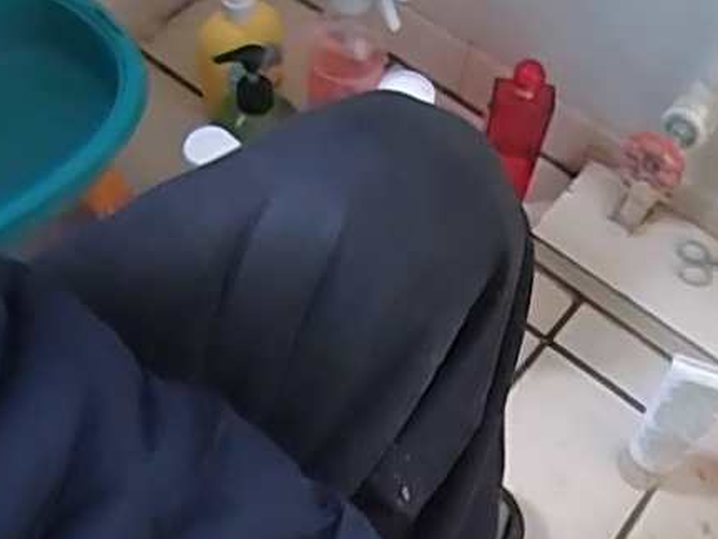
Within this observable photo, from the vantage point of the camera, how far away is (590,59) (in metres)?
0.84

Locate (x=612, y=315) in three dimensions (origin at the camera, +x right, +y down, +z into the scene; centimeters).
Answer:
(21.9, 3.9, 84.0)

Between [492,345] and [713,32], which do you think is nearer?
[492,345]

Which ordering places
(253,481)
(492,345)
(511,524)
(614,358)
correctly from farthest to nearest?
(614,358) → (511,524) → (492,345) → (253,481)

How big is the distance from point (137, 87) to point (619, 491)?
0.49 meters

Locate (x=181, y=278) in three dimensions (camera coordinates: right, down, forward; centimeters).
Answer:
(-6.4, 0.3, 35.4)

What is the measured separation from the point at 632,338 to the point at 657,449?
0.418 feet

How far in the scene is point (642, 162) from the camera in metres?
0.71

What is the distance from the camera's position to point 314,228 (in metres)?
0.35

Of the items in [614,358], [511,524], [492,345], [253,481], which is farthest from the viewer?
[614,358]

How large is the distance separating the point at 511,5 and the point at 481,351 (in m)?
0.55

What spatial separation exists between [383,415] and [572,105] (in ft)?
1.94

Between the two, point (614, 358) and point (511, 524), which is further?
point (614, 358)

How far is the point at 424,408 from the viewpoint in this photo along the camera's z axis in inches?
15.03

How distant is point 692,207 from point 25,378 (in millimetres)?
707

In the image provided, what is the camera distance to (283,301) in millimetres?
350

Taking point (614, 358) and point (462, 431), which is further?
point (614, 358)

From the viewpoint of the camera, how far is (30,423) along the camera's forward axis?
0.28 metres

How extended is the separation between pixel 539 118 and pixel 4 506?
0.63m

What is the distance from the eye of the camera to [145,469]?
293mm

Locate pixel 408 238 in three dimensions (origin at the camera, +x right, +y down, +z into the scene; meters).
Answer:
(0.017, -0.011, 0.339)

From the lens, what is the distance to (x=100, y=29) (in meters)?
0.76

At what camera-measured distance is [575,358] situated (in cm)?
83.2
